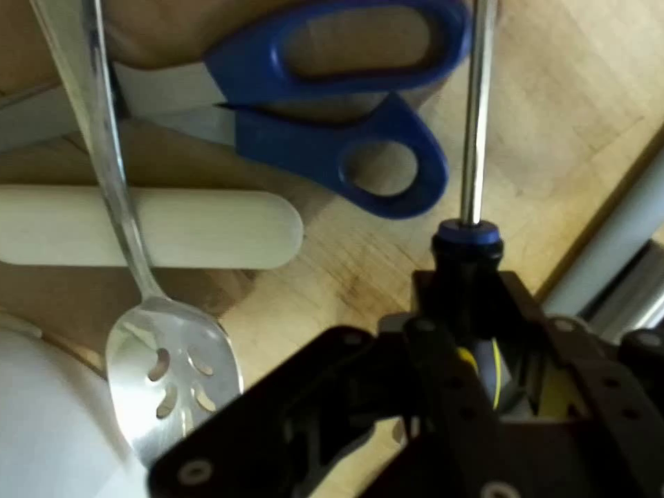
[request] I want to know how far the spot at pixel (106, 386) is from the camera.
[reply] Around 234 mm
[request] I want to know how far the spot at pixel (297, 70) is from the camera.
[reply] Around 161 mm
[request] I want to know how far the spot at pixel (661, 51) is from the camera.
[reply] Around 154 mm
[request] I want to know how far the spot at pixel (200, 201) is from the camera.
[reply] Around 176 mm
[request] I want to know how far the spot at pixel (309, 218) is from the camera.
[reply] Around 194 mm
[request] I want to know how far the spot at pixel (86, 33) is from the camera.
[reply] Around 151 mm
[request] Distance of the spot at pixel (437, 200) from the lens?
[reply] Around 175 mm
